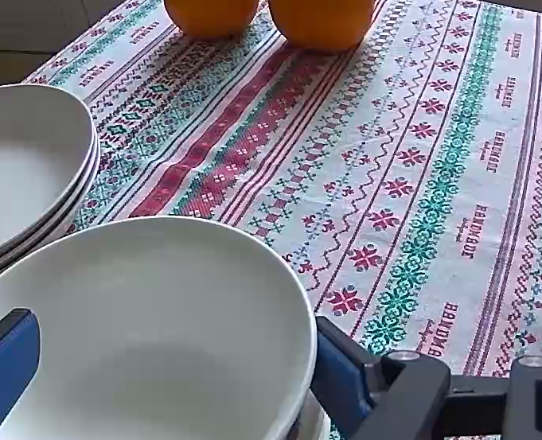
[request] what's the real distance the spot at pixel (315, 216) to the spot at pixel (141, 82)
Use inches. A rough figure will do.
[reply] 8 inches.
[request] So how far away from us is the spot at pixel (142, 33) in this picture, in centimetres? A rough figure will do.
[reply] 50 centimetres.
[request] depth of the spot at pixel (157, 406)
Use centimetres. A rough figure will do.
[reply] 16 centimetres.
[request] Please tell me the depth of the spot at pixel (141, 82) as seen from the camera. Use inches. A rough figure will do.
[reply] 17 inches.
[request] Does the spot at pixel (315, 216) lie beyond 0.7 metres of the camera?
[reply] Nope.
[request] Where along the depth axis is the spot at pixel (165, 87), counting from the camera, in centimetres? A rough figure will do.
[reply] 43 centimetres.
